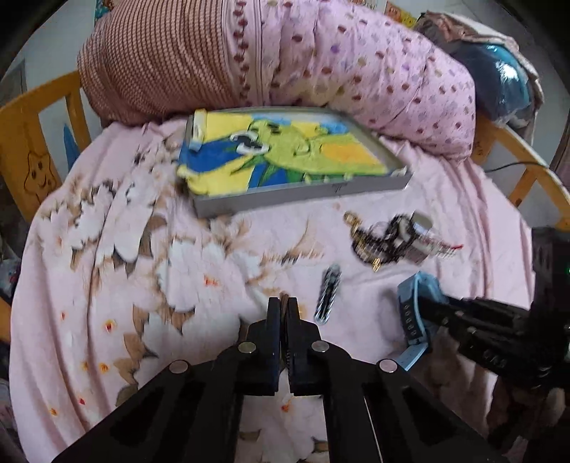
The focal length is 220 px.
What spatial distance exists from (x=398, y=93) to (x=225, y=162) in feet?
1.313

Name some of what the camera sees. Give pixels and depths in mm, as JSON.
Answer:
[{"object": "watch", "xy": [410, 296], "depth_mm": 159}]

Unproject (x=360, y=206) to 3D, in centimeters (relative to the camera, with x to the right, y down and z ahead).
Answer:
(11.1, -5.8, 28.9)

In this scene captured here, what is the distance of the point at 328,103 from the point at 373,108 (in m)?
0.101

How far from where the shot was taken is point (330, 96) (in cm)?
37.9

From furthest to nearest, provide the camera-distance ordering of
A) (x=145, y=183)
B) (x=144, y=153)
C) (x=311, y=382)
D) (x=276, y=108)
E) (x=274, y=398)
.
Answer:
(x=276, y=108) > (x=144, y=153) > (x=145, y=183) > (x=274, y=398) > (x=311, y=382)

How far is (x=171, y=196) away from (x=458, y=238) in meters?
0.427

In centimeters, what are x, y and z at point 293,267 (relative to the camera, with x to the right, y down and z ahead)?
(1.1, 1.9, 21.1)

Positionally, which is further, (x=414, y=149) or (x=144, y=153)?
(x=414, y=149)

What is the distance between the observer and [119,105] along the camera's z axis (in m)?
0.305

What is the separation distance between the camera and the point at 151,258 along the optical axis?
17.8 cm

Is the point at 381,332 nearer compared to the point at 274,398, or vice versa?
the point at 274,398

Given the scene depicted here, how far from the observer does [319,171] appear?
0.323 m

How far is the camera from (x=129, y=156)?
0.296m

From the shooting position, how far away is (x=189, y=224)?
0.234 metres

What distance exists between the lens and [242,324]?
0.559 ft

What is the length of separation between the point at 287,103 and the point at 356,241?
14.62 inches

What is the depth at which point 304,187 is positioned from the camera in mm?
256
